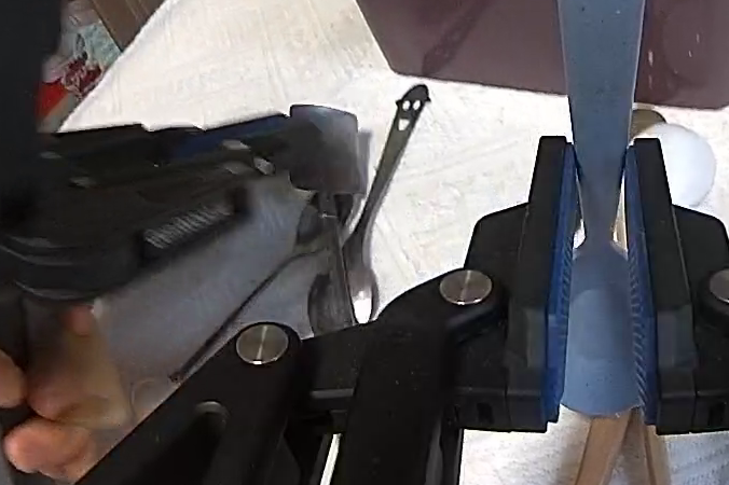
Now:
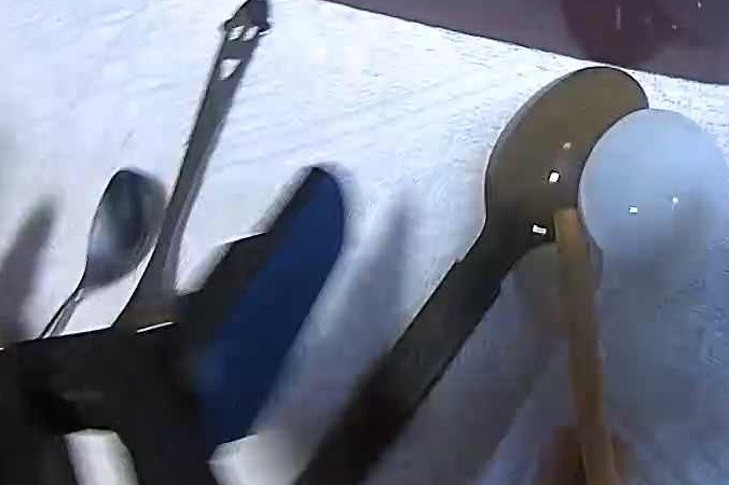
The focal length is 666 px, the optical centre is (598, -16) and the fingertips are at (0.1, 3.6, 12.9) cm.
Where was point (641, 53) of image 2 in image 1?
[665, 97]
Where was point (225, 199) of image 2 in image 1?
[405, 196]
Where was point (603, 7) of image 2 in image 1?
[641, 74]
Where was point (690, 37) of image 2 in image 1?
[690, 84]
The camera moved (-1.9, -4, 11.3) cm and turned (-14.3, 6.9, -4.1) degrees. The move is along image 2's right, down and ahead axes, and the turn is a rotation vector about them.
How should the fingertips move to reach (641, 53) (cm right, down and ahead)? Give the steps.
Same point in image 1: (665, 97)
Lens distortion: small
With the camera's turn undone = (665, 97) rotated by (14.3, -6.9, 4.1) degrees = (582, -69)
Shift in y = -69 - 53 = -122 px
Pixels from centre = -69 - (-16) = -53 px
Depth = (focal length × move down - pixels from centre × move ahead) / shift = (666 × (-4) - (-53) × 11.3) / (-122) = (-2664 - (-598.9)) / (-122) = -2065.1 / (-122) = 16.9 cm
Right of the camera = (x - centre x) × depth / focal length = (641 - 598) × 16.9 / 666 = 1.1 cm
Down from the camera = (y - centre y) × depth / focal length = (53 - (-16)) × 16.9 / 666 = 1.8 cm
From the fingertips = (right, down, depth) - fingertips = (1.1, 1.8, 16.9) - (0.1, 3.6, 12.9) = (1.0, -1.8, 4.0) cm
If I closed now, would that point be between the fingertips? no
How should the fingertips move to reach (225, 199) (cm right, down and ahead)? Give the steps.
Same point in image 1: (405, 196)
Lens distortion: too large to triangulate
Depth by eye ≈ 14.7 cm
Right of the camera ≈ -9.7 cm
Down from the camera ≈ 5.6 cm
From the fingertips = (right, down, depth) - fingertips = (-9.7, 5.6, 14.7) - (0.1, 3.6, 12.9) = (-9.8, 2.0, 1.8) cm
If I closed now, would that point be between the fingertips? no
